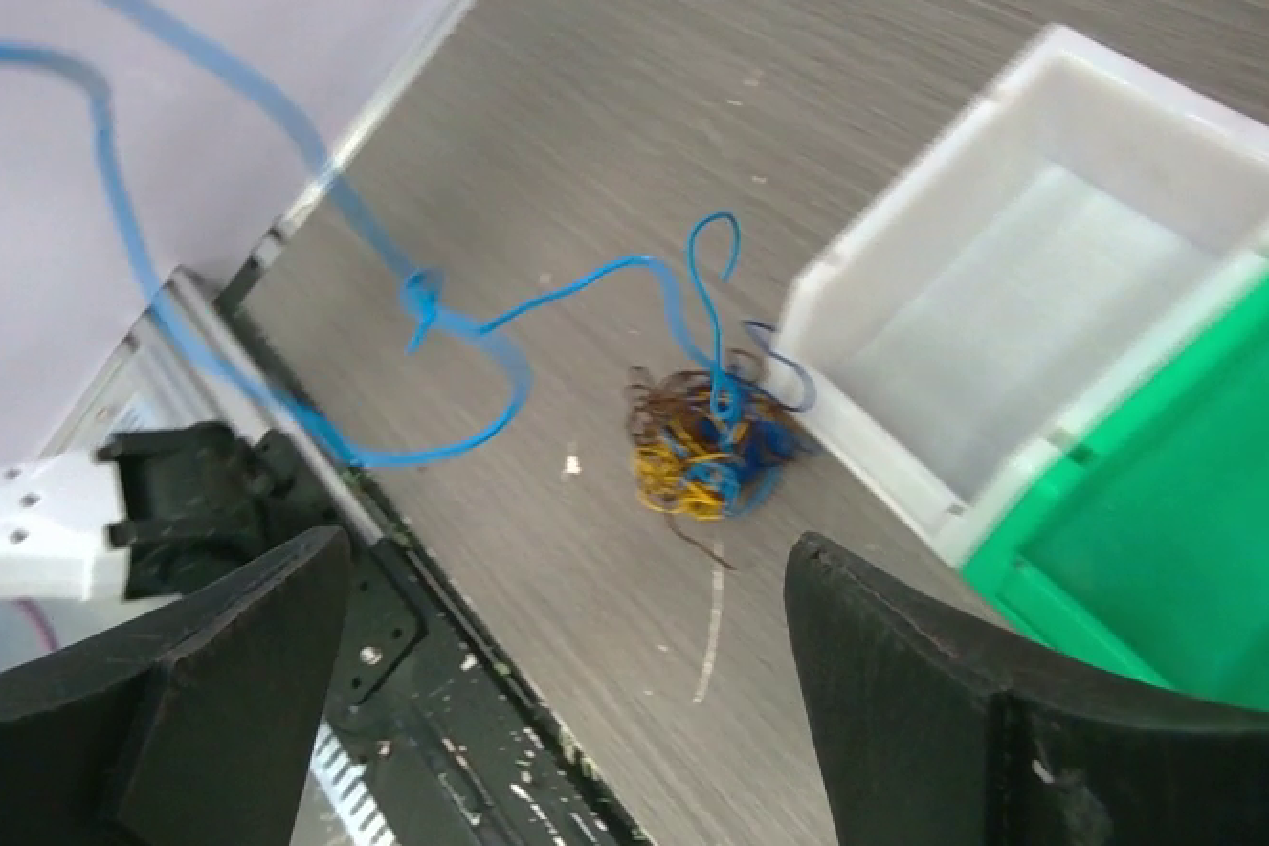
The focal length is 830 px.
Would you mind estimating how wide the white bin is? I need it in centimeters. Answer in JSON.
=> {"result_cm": 12.1}
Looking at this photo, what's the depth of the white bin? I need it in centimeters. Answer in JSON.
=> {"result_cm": 36.8}
